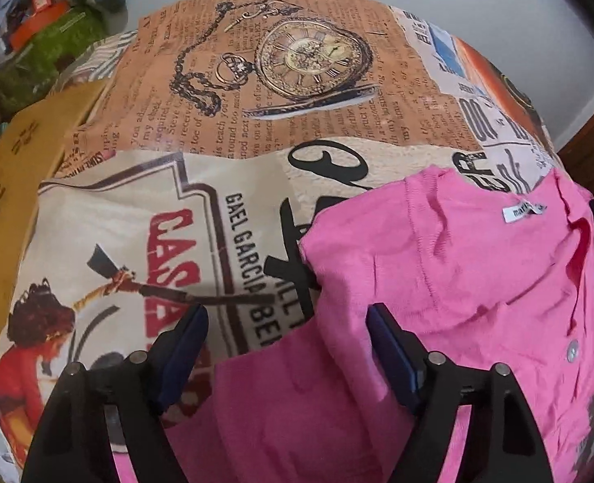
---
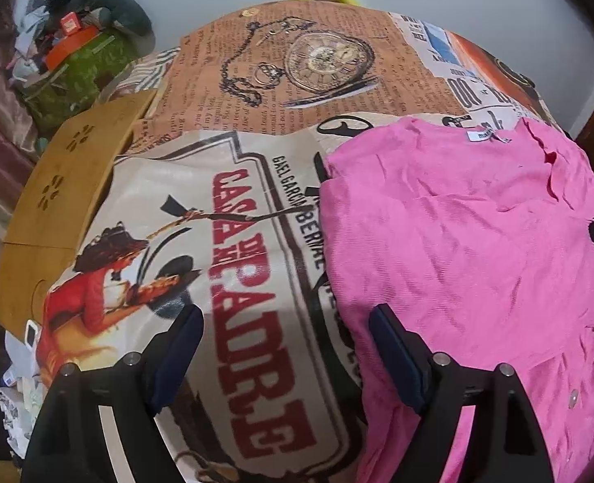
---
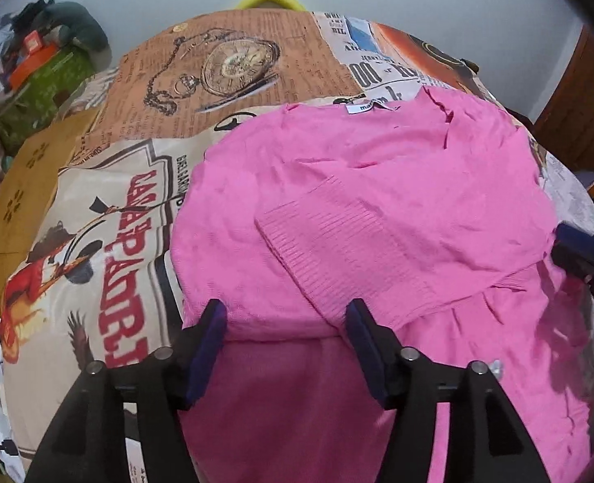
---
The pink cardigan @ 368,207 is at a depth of 13 centimeters.
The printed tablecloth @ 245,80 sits 30 centimeters from the camera.
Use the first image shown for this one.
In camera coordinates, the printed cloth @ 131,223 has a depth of 16 centimeters.
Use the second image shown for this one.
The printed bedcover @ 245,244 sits 18 centimeters from the camera.
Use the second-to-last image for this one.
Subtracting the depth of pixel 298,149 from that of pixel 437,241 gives -12 centimeters.
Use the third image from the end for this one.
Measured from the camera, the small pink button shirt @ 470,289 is 12 centimeters away.
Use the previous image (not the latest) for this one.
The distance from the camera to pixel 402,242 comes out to 13 centimeters.
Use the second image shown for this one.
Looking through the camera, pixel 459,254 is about 11 centimeters away.
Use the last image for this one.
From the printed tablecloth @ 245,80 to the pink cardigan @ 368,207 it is 29 centimeters.
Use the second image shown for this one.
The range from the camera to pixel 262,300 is 14 centimeters.
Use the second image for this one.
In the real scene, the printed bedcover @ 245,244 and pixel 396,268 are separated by 10 centimeters, point to point.
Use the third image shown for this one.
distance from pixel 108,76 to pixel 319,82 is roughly 69 centimeters
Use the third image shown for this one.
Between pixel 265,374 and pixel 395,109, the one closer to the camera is pixel 265,374.
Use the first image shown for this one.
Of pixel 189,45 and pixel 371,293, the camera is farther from pixel 189,45.
